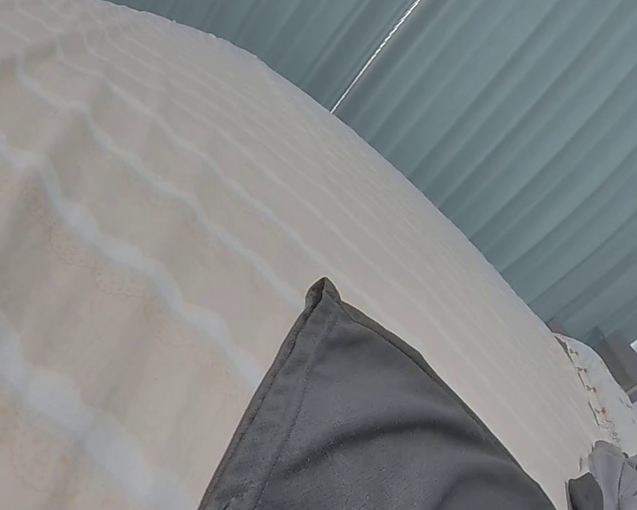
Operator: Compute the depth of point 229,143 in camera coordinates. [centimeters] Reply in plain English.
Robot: The range from the camera to point 229,143 is 37.2 centimeters.
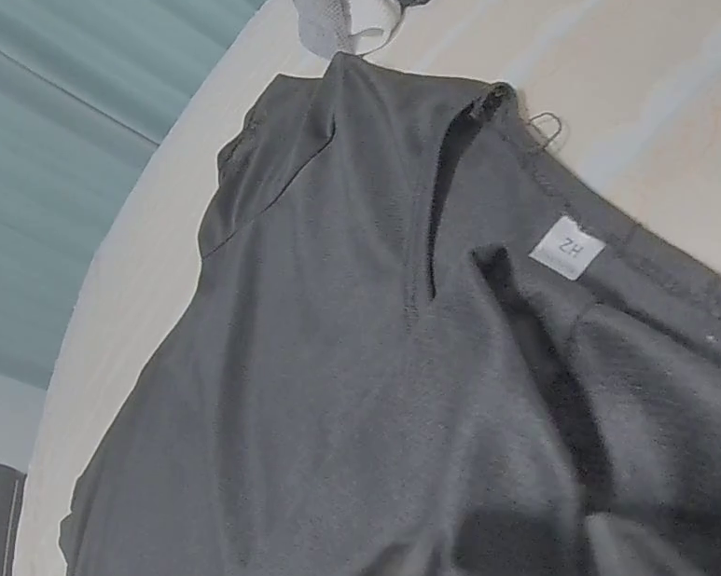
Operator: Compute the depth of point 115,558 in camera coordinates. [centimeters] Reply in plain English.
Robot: The range from the camera to point 115,558 is 33.5 centimeters.
